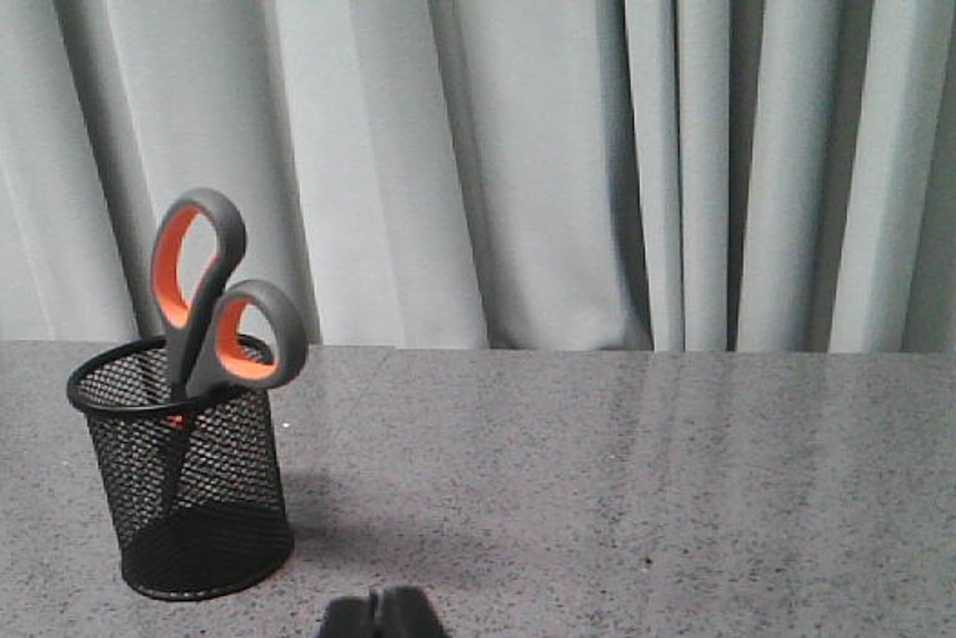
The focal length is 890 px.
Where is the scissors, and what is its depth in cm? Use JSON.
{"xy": [206, 358], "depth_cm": 35.0}
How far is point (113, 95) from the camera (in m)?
0.666
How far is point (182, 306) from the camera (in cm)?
35.5
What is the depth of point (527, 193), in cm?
63.7
